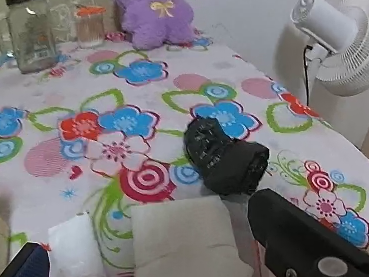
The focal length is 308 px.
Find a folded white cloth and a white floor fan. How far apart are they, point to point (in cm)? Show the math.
Folded white cloth: at (186, 259), depth ≈ 18.8 cm
White floor fan: at (351, 44), depth ≈ 60.9 cm
Offset in the image plane ≈ 53.3 cm
Depth offset = 60.9 - 18.8 = 42.1 cm
Distance = sqrt(offset in the image plane^2 + depth offset^2) = sqrt(53.3^2 + 42.1^2) = 67.9 cm
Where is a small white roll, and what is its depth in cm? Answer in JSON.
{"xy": [76, 254], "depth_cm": 19.9}
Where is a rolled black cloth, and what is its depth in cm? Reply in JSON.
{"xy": [226, 159], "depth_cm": 24.0}
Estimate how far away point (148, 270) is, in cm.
18.7
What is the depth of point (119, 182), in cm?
27.5
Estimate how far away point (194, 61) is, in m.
0.48
